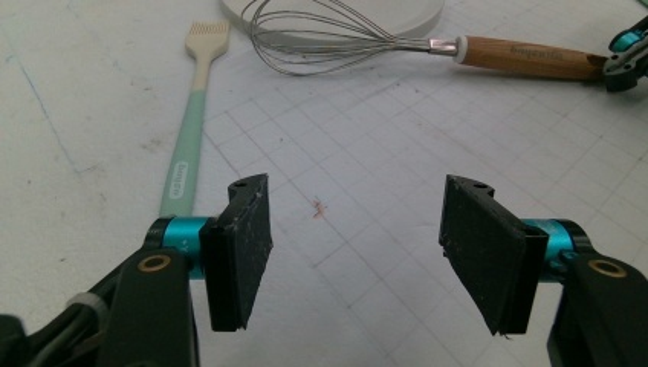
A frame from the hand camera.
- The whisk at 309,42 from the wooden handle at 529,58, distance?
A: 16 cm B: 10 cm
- A
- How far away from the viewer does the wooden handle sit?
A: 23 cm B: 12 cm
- A
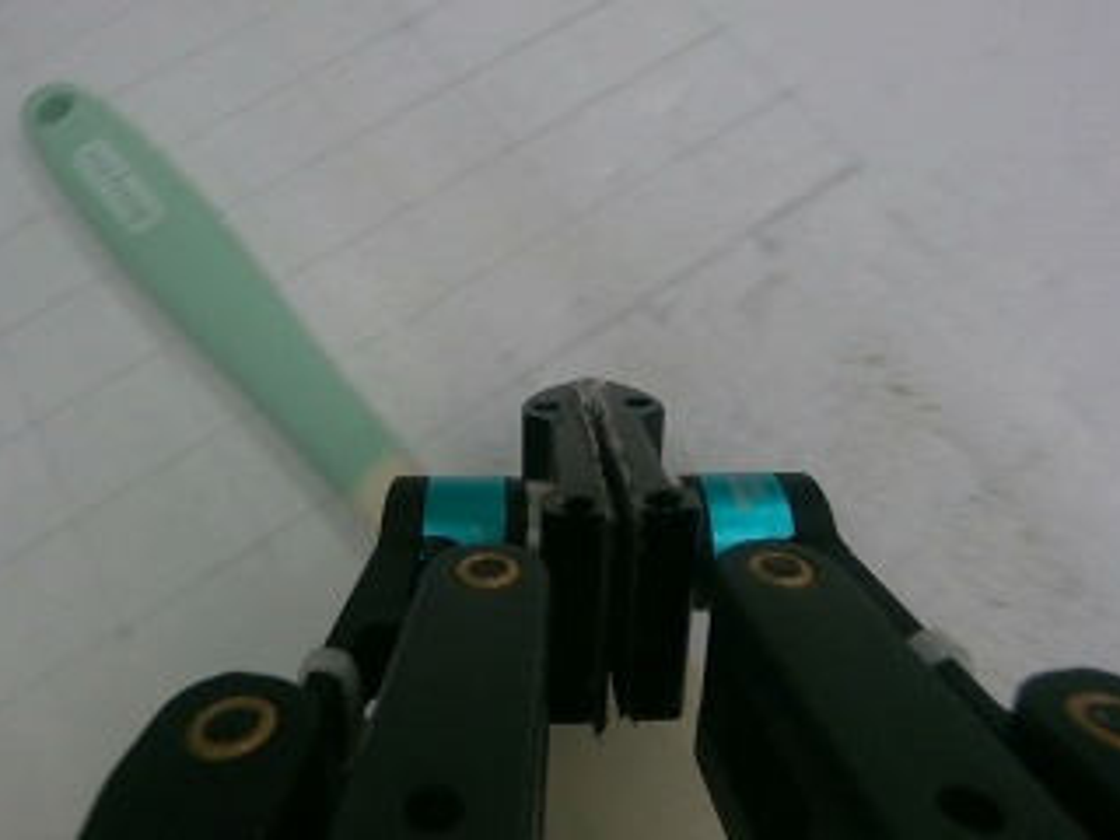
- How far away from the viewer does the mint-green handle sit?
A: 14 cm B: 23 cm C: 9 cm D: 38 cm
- A
